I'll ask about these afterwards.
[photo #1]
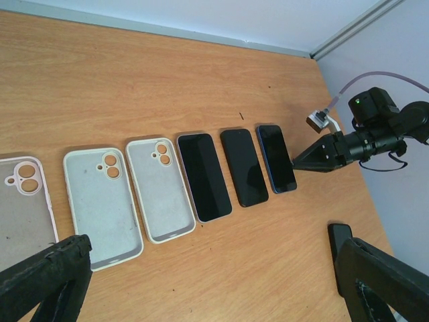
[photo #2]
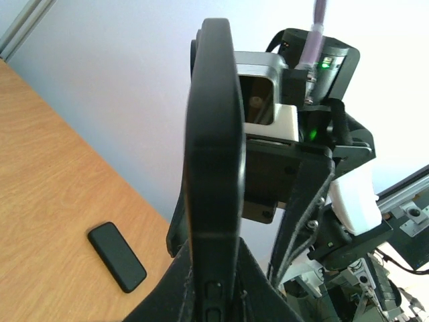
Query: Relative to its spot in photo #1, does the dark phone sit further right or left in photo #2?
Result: left
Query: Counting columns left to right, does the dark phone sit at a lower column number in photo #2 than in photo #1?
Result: yes
